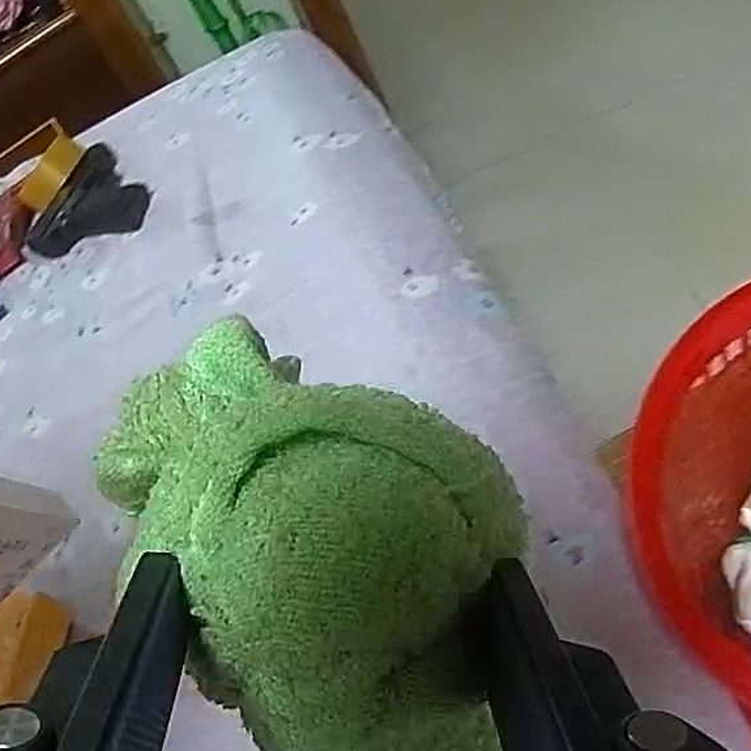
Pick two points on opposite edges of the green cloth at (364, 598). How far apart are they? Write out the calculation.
True size ~ 5.2 cm
Edges: (239, 708), (507, 474)
Size in the image = sqrt((507 - 239)**2 + (708 - 474)**2) = 356 px
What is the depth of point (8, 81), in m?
0.934
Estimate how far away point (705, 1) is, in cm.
191.7
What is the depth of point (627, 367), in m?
1.283
